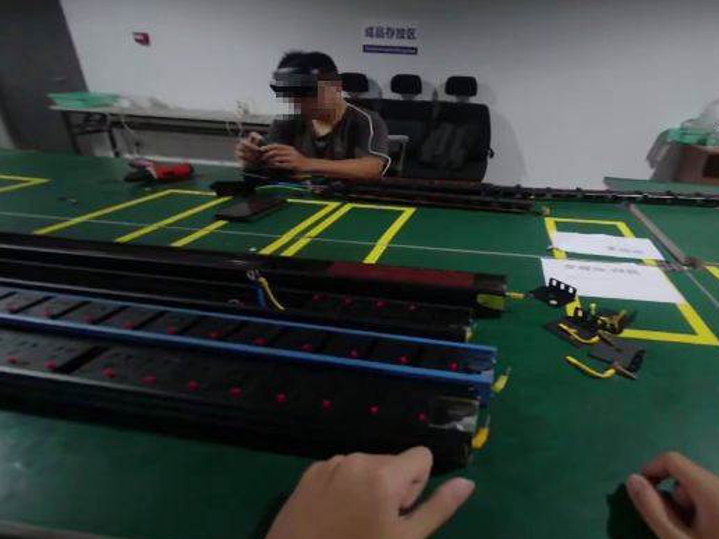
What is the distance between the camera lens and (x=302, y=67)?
1320mm

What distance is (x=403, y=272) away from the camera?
640mm

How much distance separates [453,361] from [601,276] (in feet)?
1.282

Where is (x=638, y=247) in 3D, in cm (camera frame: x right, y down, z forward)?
(55.9, -5.0, 78.2)

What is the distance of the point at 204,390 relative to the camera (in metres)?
0.467

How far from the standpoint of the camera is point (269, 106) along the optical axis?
3.264 metres

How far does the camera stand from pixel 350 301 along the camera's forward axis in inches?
23.10

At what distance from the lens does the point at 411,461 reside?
35.5 cm

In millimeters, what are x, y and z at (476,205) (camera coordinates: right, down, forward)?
(288, -206, 1026)

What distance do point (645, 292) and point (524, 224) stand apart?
0.360m

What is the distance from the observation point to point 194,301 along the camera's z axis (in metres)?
0.621

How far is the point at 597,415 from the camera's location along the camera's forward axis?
425 millimetres

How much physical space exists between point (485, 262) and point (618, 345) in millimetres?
298

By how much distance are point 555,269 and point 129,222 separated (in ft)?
2.883

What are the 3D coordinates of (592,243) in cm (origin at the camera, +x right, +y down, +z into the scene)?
(47.7, -6.5, 81.7)

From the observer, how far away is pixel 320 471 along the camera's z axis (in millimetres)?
368
